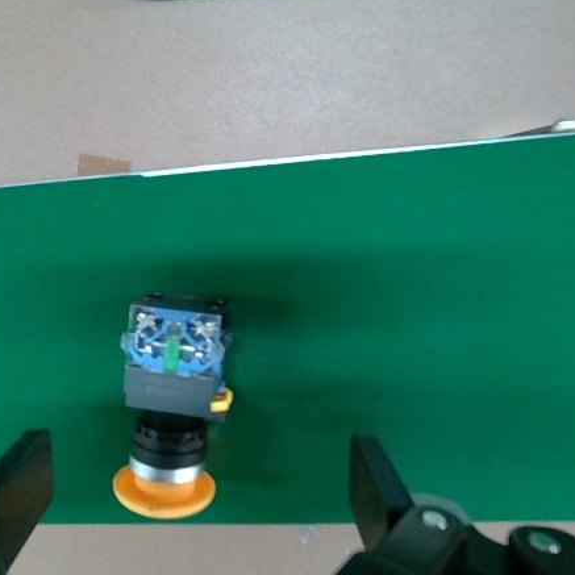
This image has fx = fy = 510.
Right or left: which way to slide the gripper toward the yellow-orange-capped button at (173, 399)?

Going by the photo, left.

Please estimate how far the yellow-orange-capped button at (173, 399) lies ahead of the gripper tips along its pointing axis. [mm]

It's 14 mm.

